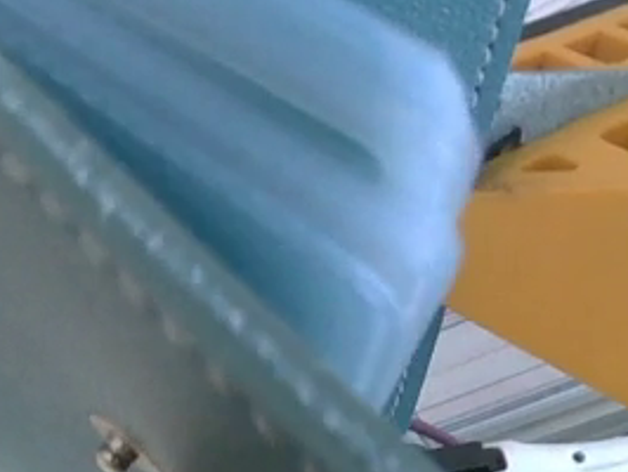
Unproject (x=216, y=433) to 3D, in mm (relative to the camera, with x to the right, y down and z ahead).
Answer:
(-8, 16, 73)

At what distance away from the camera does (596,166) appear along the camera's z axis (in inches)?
4.40

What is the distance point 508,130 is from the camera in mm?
121

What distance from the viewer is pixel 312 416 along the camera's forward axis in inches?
2.46

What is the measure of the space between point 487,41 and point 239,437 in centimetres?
4.8

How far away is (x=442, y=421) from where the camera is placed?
814mm

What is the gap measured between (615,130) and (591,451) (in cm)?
33.7

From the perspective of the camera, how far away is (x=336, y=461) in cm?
6.3

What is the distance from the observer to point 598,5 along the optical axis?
0.156 metres

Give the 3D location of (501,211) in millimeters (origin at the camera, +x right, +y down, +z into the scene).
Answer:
(22, -3, 111)

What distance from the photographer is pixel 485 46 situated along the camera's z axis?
9.4 centimetres

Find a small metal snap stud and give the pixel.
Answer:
[119,451]

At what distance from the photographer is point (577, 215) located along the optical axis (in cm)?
10.9
